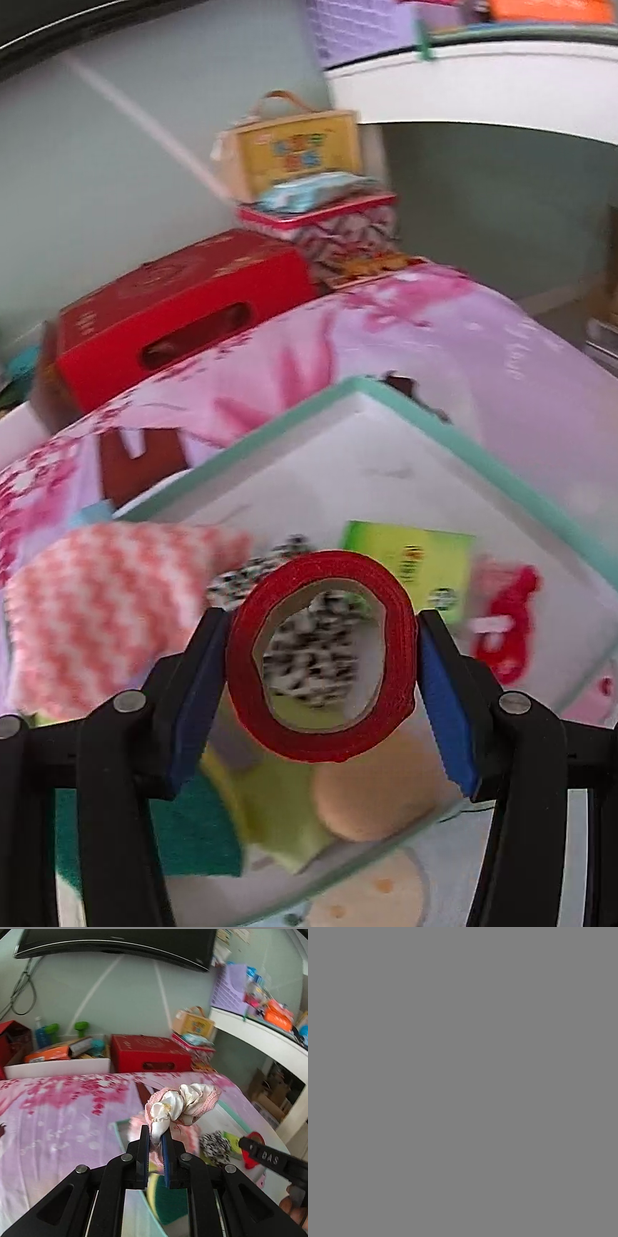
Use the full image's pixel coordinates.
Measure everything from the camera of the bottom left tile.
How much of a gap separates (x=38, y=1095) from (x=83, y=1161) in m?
0.232

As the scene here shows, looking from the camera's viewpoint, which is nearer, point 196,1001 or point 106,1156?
point 106,1156

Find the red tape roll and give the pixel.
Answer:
[249, 1162]

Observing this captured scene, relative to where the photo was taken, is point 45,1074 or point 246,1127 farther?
point 45,1074

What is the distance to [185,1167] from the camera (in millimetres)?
66

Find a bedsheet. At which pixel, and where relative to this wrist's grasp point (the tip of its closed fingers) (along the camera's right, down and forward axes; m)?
[47, 1118], offset (-0.231, 0.031, 0.120)

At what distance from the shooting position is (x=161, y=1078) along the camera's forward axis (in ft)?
1.566

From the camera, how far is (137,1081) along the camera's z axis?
439mm

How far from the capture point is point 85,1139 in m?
0.238

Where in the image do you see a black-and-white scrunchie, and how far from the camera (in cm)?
[215,1148], 22.6 cm

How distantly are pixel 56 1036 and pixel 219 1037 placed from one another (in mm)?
1056

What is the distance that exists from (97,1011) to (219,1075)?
2.157ft

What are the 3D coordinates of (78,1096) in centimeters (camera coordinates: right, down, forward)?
(-19.2, 3.1, 33.2)

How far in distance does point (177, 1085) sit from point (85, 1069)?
30.0cm

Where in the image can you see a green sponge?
(173, 1199)

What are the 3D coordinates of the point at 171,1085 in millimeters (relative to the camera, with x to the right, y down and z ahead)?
(53, 6, 455)

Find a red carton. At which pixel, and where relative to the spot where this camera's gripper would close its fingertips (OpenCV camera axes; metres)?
(149, 1055), offset (-0.016, -0.151, 0.440)

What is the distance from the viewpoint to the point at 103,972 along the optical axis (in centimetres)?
51.6

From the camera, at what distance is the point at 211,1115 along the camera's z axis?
1.192ft

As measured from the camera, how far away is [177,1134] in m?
0.113

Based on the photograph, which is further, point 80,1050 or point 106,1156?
point 80,1050

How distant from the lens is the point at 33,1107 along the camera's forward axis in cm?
25.8

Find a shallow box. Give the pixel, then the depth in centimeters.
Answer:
(116, 1130), 24.2 centimeters
